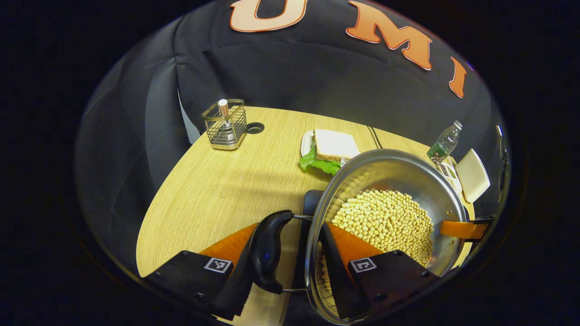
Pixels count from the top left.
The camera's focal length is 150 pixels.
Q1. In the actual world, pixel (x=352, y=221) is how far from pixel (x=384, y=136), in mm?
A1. roughly 496 mm

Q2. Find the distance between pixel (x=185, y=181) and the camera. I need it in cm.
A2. roughly 26.5 cm

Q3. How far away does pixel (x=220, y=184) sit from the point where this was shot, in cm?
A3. roughly 27.6 cm

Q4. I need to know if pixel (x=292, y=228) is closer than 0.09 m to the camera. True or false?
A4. false

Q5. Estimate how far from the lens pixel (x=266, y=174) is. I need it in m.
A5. roughly 0.310 m

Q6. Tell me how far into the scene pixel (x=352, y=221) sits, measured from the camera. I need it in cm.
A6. roughly 16.1 cm

